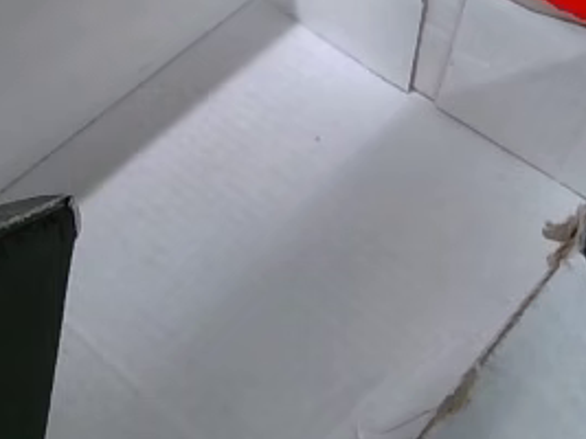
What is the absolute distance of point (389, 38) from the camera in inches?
10.64

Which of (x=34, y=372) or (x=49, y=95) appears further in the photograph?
(x=49, y=95)

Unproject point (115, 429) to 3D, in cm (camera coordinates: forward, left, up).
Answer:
(21.5, 4.4, -5.2)

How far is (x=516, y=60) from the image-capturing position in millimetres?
241

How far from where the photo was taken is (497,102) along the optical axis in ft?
0.842

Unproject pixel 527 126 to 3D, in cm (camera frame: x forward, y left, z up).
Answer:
(25.4, -6.9, 2.7)

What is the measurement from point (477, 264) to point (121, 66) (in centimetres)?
12.5

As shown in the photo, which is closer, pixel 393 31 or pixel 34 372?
pixel 34 372

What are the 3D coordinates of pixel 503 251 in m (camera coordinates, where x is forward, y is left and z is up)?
(0.249, -0.060, -0.009)

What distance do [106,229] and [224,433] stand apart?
7.0 centimetres

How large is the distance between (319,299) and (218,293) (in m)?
0.028

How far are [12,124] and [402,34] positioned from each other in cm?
12.0

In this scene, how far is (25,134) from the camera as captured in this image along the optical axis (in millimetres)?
254

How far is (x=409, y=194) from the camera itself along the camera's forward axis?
0.843 feet

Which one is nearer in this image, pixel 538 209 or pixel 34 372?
pixel 34 372

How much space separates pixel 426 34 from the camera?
25.9 cm

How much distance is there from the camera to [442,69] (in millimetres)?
264

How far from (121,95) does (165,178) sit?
3.8cm

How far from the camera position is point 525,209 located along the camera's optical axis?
0.256 meters

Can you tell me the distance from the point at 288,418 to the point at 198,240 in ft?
0.191

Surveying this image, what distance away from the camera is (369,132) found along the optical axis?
0.271 m
